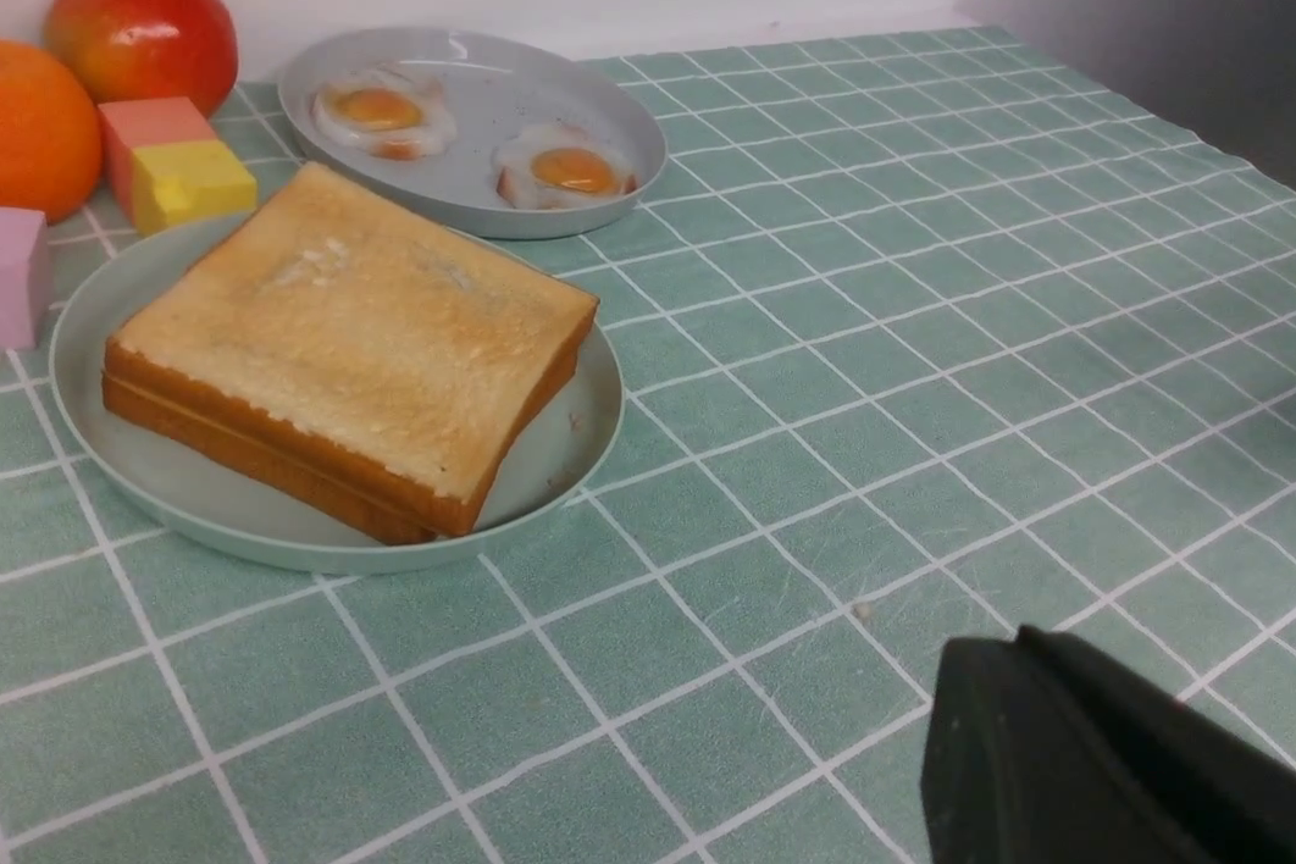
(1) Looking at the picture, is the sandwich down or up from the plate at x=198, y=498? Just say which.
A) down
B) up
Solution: B
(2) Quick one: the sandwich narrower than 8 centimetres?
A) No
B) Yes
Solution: A
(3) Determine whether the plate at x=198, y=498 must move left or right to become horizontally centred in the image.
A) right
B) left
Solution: A
